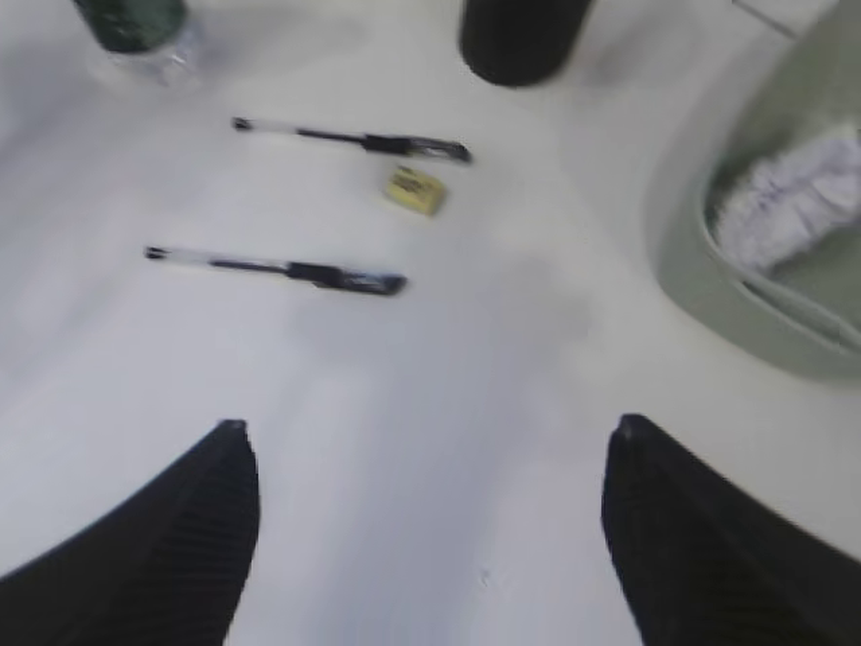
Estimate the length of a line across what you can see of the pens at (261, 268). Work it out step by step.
True size ≈ 15.5 cm
Opposite edges: (144, 254), (404, 287)
Size in pixels = √((404 − 144)² + (287 − 254)²) = 262 px
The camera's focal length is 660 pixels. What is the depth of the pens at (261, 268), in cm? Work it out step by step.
Distance from the camera = focal length × true size / size in pixels = 660 × 15.5 / 262 = 39.0 cm
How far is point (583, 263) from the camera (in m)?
0.40
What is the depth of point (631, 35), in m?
0.46
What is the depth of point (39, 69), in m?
0.44
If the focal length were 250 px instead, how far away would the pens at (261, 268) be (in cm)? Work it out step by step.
Distance from the camera = focal length × true size / size in pixels = 250 × 15.5 / 262 = 14.8 cm
